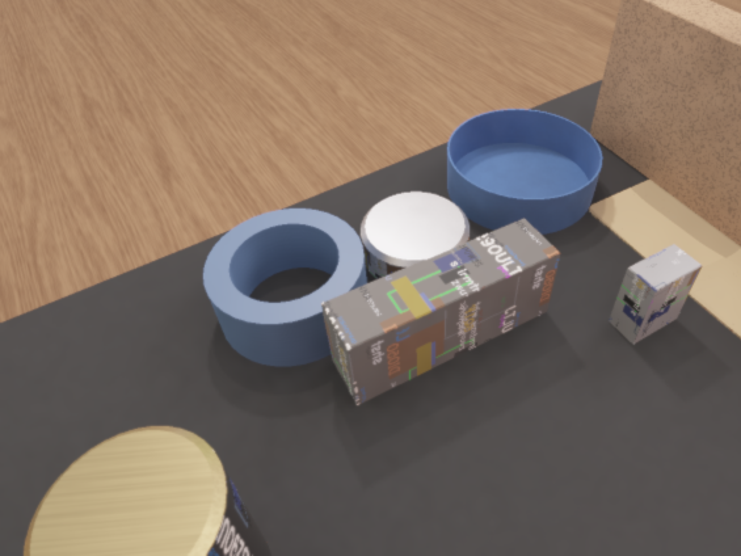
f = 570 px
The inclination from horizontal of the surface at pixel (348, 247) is 0°.
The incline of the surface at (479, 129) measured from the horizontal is 89°.
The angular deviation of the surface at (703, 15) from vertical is 90°.
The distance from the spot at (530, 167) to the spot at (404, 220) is 6 inches.
